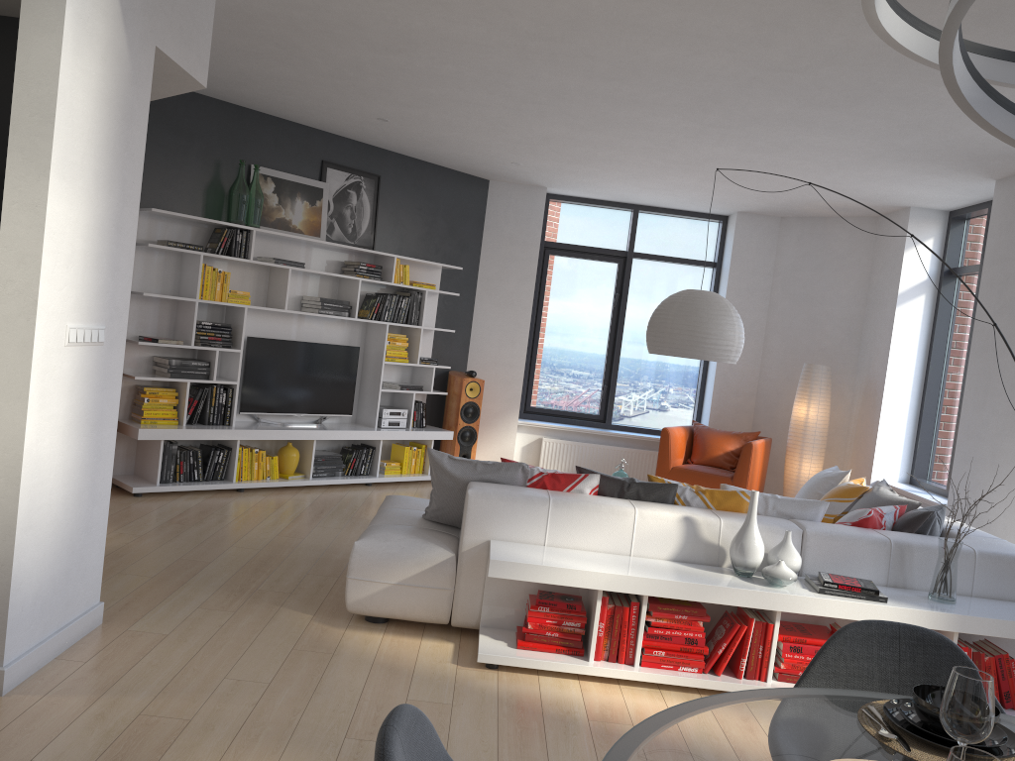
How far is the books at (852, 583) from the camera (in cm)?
399.1
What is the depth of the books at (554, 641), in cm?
405.5
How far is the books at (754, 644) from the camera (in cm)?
401.3
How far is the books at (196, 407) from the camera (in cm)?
675.7
